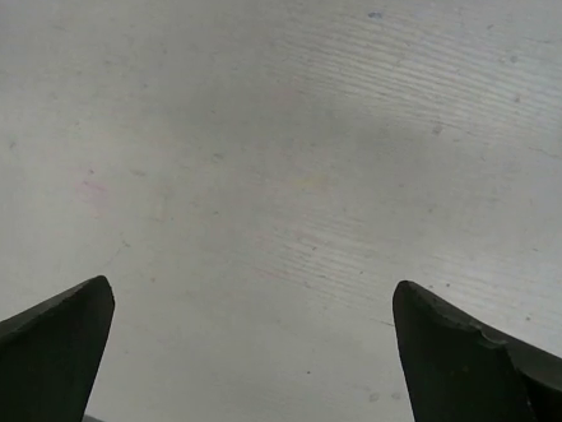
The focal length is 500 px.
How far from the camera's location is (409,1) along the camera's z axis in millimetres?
293

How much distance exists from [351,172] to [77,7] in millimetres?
212

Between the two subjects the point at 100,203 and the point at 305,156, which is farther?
the point at 100,203

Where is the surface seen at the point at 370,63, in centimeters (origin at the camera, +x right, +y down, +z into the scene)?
(5.3, -8.8, 30.3)

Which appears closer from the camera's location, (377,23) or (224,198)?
(377,23)

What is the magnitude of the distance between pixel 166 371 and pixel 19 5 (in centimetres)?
27.9

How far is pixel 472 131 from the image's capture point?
299 millimetres

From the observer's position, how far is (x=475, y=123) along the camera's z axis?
29.8 cm

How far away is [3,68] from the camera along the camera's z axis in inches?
13.88

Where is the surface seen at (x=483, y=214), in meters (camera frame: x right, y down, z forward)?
(0.124, 0.002, 0.306)

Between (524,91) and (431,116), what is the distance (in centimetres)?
5.2

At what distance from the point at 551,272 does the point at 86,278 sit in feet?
1.05

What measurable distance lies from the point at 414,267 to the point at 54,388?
252 mm

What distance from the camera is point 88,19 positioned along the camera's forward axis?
33.4cm

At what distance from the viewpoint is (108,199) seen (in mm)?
355

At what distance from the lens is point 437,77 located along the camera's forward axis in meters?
0.30

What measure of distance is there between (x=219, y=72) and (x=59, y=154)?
0.438 ft

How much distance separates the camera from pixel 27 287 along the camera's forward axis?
0.38 meters

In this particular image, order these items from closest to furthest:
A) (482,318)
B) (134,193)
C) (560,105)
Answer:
1. (560,105)
2. (482,318)
3. (134,193)

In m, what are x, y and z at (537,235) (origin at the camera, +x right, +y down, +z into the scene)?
(0.155, 0.015, 0.302)

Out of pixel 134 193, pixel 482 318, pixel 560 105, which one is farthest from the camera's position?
pixel 134 193

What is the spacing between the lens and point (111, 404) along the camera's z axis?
1.278 feet
